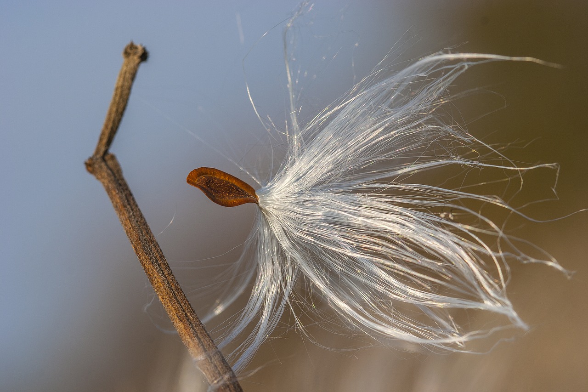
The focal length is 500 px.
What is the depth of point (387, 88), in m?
0.056
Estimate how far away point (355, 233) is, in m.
0.056
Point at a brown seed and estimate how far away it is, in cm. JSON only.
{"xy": [222, 187], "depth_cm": 4.4}
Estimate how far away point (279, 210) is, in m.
0.055
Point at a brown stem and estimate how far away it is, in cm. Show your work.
Position in the image: (147, 238)
Opposite edges: (123, 52), (215, 388)
Size in pixels = √((215 − 123)² + (388 − 52)²) = 348 px
True size ≈ 2.9 cm
Distance = focal length × true size ÷ size in pixels = 500 × 2.9 ÷ 348 = 4.2 cm
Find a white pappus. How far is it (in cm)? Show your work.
Position in the image: (379, 219)
Opposite edges: (235, 370), (534, 59)
Size in pixels = √((534 − 235)² + (370 − 59)²) = 431 px
True size ≈ 4.9 cm
Distance = focal length × true size ÷ size in pixels = 500 × 4.9 ÷ 431 = 5.7 cm
